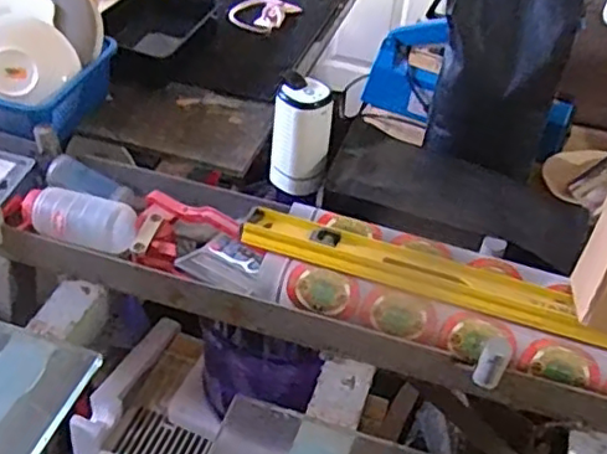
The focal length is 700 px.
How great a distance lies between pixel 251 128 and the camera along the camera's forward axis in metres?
1.02

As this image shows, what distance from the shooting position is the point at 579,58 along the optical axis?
38.99 inches

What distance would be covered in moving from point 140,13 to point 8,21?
33.1 centimetres

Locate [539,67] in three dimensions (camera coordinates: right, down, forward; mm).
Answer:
(276, -186, 831)

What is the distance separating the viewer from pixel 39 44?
921 mm

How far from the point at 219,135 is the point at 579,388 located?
1.927ft

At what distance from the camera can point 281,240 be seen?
73.7 centimetres

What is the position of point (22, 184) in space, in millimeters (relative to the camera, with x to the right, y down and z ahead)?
(-343, -52, 851)

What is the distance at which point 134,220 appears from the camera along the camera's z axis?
805mm

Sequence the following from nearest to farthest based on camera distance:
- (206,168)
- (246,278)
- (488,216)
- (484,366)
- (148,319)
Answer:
(484,366)
(246,278)
(488,216)
(206,168)
(148,319)

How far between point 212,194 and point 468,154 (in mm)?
331

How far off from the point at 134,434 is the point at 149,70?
1.971ft

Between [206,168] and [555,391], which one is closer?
[555,391]

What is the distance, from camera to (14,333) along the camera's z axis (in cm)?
70.4

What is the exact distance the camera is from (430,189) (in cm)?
85.7

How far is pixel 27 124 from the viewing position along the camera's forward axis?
89.3 cm

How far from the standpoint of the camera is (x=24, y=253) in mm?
800

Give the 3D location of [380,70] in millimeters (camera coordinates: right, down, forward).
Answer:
(115, -234, 1054)

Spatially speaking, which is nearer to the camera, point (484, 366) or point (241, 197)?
point (484, 366)

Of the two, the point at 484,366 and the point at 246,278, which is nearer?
the point at 484,366

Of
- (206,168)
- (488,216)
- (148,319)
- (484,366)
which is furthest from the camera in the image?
(148,319)

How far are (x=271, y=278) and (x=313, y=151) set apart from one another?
7.24 inches

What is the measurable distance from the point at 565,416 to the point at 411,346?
161 mm
